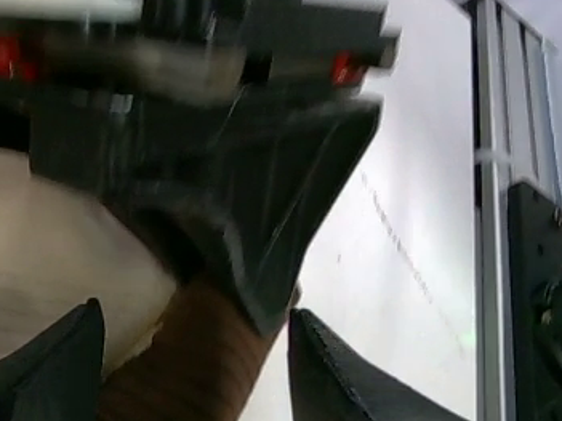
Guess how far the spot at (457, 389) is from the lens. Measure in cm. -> Looks like 29.3 cm.
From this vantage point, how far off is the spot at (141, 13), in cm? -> Roughly 9.6 cm from the viewpoint.
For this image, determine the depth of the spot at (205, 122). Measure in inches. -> I'd say 4.3 in.
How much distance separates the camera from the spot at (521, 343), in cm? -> The depth is 32.7 cm.
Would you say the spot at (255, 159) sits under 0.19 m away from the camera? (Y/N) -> Y
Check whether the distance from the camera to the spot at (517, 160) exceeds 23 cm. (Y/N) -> Y
